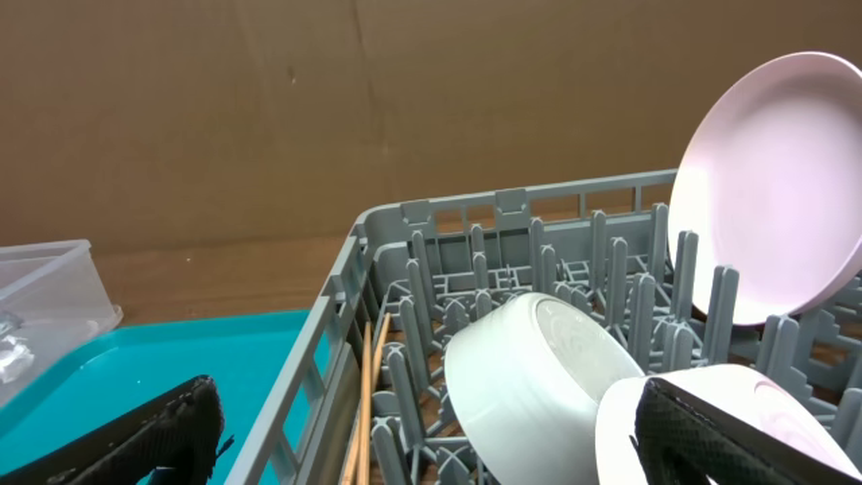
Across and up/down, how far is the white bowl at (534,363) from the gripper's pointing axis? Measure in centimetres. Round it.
right 4, down 5
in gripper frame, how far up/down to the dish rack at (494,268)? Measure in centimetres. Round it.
down 15
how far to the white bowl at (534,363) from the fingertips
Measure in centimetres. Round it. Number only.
10
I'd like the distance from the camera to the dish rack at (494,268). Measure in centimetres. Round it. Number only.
46
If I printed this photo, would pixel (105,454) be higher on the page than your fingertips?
no
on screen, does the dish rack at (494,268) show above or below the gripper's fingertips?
above
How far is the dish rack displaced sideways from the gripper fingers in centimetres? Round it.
right 7
